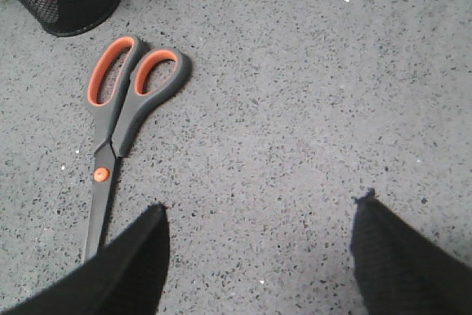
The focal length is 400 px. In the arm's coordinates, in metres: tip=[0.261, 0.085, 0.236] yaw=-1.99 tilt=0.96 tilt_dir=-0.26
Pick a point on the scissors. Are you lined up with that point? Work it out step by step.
Scissors: pixel (120, 115)
Spot straight below the gripper: (317, 298)
Gap right in the image ≈ -0.129 m
Gap up in the image ≈ 0.129 m
Image right, in the arm's axes = (cos(yaw), sin(yaw)) = (cos(-1.99), sin(-1.99)) = (-0.407, -0.913)
Image up, in the arm's axes = (-sin(yaw), cos(yaw)) = (0.913, -0.407)
Move = gap right × image right + gap up × image up = -0.129 × (-0.407, -0.913) + 0.129 × (0.913, -0.407) = (0.170, 0.065) m
New position = tip + move = (0.261, 0.085) + (0.170, 0.065) = (0.431, 0.150) m
Length of the move = √(0.170² + 0.065²) = 0.182 m
Lined up (within 0.02 m)? 0.182 ≥ 0.02, so no
